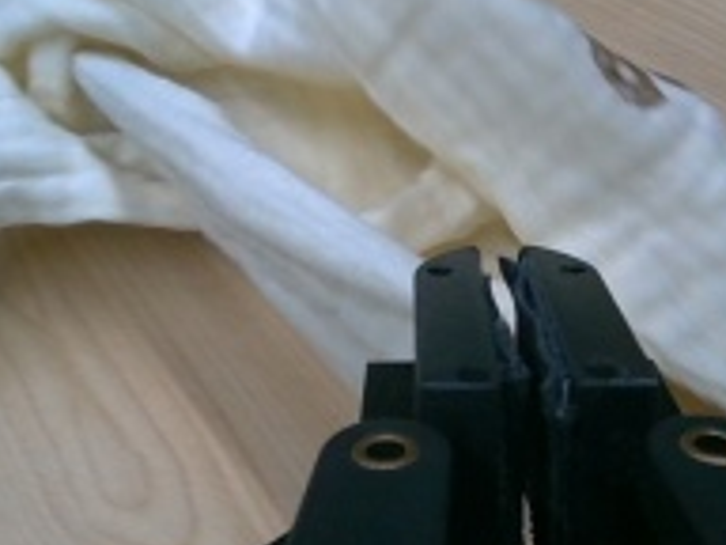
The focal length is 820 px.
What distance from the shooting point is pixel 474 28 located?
13.8 cm

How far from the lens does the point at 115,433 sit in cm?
17.4

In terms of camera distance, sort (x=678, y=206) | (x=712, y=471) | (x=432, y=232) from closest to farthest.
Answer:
(x=712, y=471), (x=678, y=206), (x=432, y=232)

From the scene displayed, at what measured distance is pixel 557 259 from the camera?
94 millimetres

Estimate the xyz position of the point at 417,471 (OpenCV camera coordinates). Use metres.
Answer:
(0.005, 0.016, 0.066)

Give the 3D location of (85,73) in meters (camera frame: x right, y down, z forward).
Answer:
(-0.061, -0.044, 0.186)

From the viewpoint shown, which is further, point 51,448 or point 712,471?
point 51,448

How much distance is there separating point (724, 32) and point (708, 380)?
0.397 feet

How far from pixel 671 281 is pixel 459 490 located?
0.074 meters

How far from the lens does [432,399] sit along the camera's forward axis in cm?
7.3

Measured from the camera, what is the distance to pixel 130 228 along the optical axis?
20.5 centimetres

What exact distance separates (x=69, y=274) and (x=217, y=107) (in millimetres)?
55

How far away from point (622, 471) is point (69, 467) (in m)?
0.131

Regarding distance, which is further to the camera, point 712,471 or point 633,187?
point 633,187

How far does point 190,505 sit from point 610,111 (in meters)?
0.107

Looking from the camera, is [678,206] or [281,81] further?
[281,81]

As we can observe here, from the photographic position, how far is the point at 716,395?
131mm

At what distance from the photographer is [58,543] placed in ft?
0.535

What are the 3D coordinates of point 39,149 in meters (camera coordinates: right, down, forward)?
(-0.069, -0.027, 0.183)

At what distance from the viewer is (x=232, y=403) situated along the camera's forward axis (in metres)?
0.174

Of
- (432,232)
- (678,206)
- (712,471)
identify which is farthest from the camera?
(432,232)

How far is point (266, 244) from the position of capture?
16.6 cm

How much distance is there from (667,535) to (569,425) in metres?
0.013
